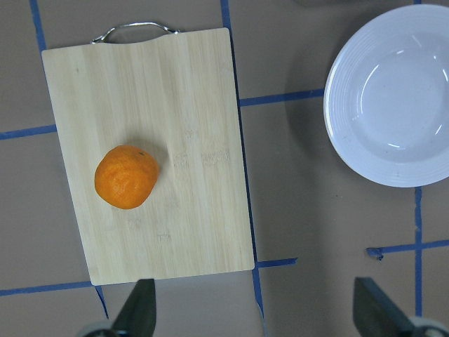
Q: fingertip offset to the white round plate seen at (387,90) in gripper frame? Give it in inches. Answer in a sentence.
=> Head 7 in right, 5 in up and 10 in forward.
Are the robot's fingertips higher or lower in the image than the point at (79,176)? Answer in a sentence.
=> In the image, the robot's fingertips appear lower than the point at (79,176).
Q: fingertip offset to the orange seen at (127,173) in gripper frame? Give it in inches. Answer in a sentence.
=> Head 5 in left, 1 in up and 8 in forward.
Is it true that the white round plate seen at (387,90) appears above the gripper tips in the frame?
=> Yes.
